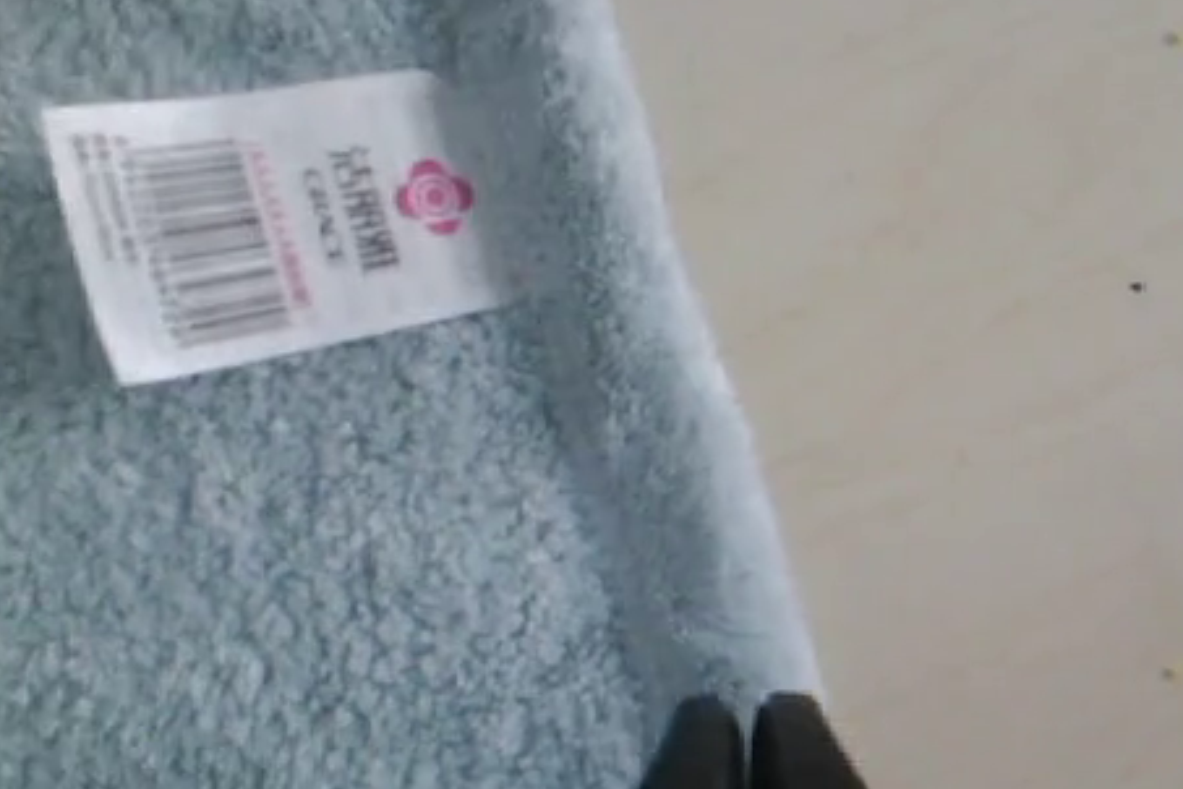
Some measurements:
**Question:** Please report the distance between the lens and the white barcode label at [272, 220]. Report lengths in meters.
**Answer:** About 0.159 m

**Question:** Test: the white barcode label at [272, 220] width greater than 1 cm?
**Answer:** Yes

